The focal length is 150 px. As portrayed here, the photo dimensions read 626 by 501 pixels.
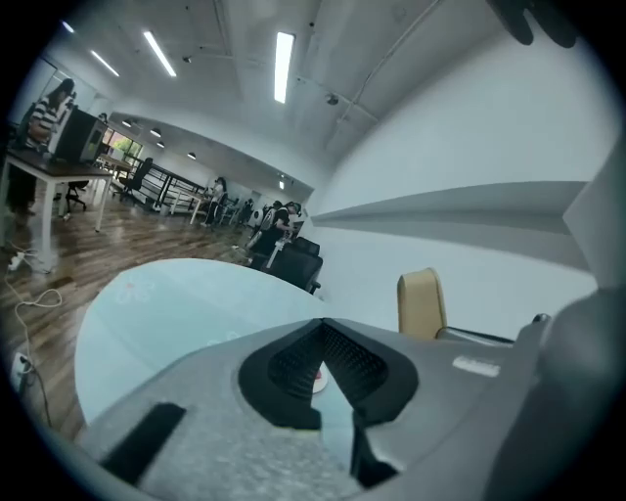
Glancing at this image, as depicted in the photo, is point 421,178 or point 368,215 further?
point 368,215

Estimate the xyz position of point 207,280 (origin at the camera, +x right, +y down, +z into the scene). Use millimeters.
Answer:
(-435, 127, 514)

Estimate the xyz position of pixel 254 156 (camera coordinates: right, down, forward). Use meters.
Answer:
(-1.385, -2.130, 2.911)

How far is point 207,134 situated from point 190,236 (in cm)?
249.2

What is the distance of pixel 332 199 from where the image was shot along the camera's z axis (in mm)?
2118

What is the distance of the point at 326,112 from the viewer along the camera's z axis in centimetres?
209.6

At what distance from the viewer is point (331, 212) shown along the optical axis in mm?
1856

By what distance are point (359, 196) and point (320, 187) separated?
233.1cm

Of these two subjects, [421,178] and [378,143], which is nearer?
[421,178]

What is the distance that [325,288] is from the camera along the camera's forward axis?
1.441 m

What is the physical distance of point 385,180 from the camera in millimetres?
917

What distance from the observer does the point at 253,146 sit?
9.383ft

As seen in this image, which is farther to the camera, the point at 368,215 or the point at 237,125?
the point at 237,125

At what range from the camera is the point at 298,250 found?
1.839 metres

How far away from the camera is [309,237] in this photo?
10.203 feet

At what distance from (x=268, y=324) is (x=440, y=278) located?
70.0 centimetres

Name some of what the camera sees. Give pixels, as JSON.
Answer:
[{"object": "container", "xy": [420, 303]}]

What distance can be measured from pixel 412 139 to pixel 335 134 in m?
2.278
